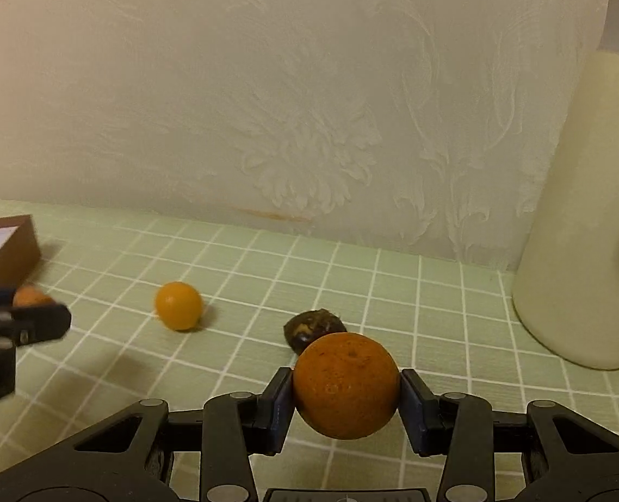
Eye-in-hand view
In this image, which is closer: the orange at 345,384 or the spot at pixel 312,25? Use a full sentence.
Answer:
Comparing the orange at 345,384 and the spot at pixel 312,25, the smaller distance from the camera belongs to the orange at 345,384.
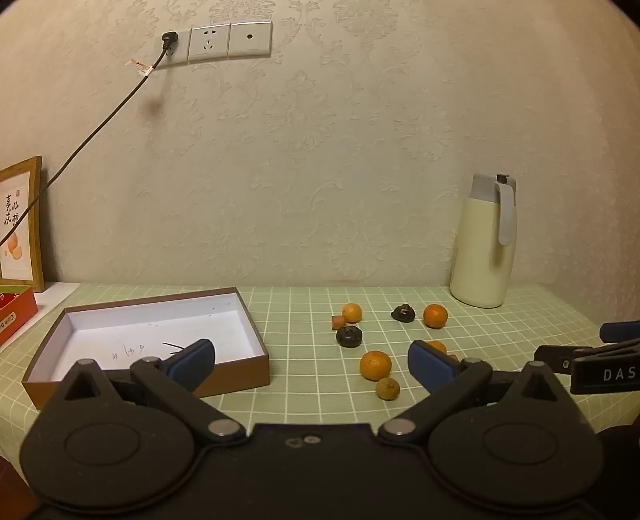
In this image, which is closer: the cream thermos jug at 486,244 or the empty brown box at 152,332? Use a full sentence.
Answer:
Comparing the cream thermos jug at 486,244 and the empty brown box at 152,332, the smaller distance from the camera belongs to the empty brown box.
